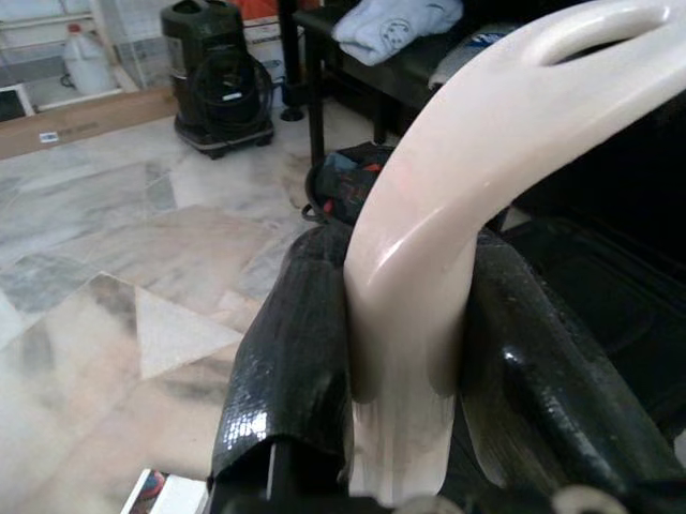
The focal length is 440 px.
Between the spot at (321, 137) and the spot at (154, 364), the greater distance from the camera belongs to the spot at (321, 137).
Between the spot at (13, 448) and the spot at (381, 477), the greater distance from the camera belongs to the spot at (13, 448).
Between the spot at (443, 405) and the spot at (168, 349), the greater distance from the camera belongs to the spot at (168, 349).
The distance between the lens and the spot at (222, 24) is 1.18 metres.
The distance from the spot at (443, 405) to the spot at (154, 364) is 0.90 metres.
